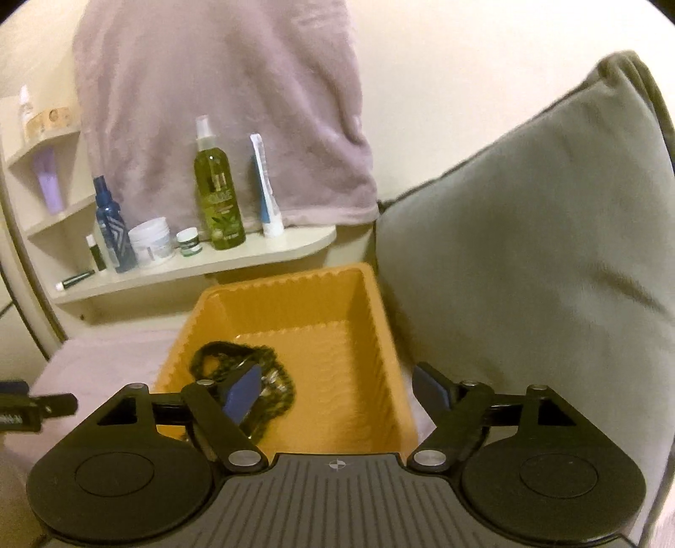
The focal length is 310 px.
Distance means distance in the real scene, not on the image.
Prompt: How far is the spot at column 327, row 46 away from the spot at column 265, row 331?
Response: about 14.8 inches

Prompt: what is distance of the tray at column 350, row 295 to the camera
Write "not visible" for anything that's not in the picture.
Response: about 14.6 inches

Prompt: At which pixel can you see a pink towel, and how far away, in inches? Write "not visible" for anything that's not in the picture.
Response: column 220, row 110, 13.5 inches

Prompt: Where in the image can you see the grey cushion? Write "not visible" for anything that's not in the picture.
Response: column 527, row 261

